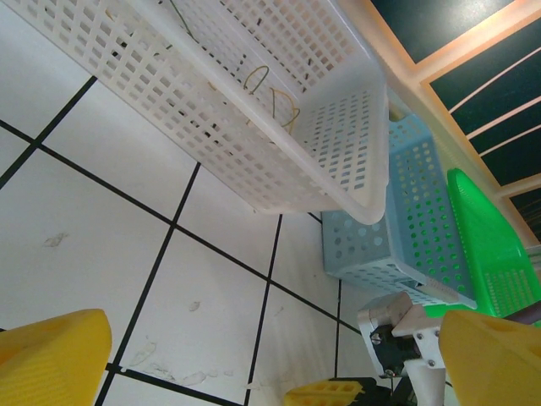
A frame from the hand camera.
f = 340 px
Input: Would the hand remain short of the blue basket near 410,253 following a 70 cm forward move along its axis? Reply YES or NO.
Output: NO
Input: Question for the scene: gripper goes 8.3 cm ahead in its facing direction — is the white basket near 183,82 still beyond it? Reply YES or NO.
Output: YES
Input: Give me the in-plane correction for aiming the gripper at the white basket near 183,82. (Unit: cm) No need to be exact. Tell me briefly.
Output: Just 6 cm left and 5 cm up.
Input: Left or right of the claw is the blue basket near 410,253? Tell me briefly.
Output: Pretty sure it's right.
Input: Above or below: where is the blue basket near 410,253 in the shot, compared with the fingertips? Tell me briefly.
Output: The blue basket near 410,253 appears above the fingertips in the shot.
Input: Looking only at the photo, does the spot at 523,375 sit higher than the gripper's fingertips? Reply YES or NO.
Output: NO.
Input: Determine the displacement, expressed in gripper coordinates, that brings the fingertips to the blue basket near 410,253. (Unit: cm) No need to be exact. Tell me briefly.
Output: Move 20 cm right, 21 cm down and 34 cm forward.
